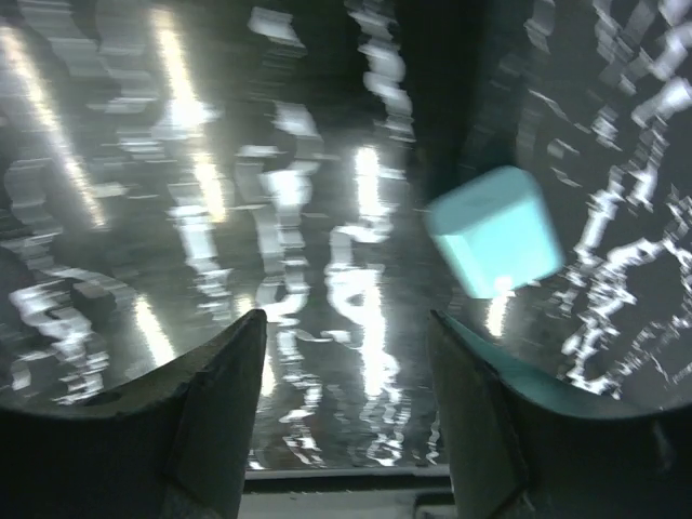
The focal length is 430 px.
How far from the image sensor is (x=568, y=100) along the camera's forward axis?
0.163 m

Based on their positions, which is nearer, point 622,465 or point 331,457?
point 622,465

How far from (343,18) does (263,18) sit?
0.028m

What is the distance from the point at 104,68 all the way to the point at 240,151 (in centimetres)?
5.6

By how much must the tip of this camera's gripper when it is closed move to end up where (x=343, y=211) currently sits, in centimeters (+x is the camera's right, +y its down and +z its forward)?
(-0.1, -4.3, 4.5)

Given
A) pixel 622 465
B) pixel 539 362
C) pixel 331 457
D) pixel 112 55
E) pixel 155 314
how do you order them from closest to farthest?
pixel 622 465, pixel 112 55, pixel 155 314, pixel 539 362, pixel 331 457

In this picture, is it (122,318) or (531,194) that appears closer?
(531,194)

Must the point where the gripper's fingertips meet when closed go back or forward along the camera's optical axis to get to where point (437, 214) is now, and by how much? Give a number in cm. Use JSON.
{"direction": "forward", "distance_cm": 3.3}

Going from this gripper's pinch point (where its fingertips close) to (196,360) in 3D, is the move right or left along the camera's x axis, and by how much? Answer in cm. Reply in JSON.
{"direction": "left", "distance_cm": 3.4}

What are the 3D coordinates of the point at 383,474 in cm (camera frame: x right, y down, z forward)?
(2.8, 17.6, 35.2)

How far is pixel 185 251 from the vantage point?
0.678 feet

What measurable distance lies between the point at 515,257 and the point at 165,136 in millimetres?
152

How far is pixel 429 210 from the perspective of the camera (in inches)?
7.63

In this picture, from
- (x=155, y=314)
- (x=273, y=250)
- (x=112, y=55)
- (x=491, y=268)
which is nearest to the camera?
(x=112, y=55)

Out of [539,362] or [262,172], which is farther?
[539,362]

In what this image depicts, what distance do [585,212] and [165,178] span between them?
190 millimetres

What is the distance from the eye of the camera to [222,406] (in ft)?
0.324

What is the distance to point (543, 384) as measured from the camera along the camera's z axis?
0.269 ft

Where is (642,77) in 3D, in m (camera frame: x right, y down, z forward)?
(0.111, -0.071, 0.158)

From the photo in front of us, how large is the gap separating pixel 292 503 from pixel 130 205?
12.27 inches

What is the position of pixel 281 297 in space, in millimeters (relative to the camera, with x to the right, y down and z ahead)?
(-37, 18, 227)

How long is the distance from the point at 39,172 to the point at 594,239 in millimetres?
255

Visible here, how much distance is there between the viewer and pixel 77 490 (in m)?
0.053

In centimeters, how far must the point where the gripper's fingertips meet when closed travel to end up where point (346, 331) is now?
9.6

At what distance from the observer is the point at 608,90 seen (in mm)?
161

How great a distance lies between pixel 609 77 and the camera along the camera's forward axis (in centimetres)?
15.8

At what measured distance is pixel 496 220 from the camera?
6.51 inches
